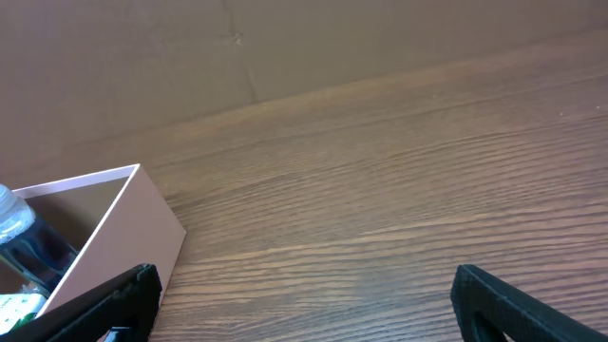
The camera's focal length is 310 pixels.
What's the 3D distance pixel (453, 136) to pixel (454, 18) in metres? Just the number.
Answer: 0.282
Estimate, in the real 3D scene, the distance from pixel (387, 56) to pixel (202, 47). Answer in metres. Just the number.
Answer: 0.343
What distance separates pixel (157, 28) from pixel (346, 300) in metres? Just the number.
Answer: 0.539
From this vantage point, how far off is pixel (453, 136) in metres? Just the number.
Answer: 0.396
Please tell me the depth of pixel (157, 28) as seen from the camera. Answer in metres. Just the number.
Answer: 0.537
